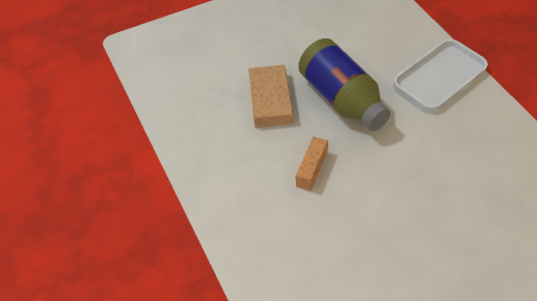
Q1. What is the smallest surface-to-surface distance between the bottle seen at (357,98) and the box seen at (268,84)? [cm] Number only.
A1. 1.5

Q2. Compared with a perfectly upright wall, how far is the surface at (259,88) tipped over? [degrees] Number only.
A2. 90

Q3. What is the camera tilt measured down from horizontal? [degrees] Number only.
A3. 53

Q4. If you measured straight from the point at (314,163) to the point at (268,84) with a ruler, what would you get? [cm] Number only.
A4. 12.8

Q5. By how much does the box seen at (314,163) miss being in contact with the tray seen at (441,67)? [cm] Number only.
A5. 12.1

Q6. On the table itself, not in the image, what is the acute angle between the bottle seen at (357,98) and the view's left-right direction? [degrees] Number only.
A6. 58

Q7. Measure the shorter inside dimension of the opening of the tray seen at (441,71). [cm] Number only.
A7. 6.1

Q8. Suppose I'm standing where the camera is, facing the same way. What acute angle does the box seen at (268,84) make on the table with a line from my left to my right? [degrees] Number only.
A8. 85

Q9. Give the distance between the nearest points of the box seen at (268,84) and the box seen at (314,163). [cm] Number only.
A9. 4.1

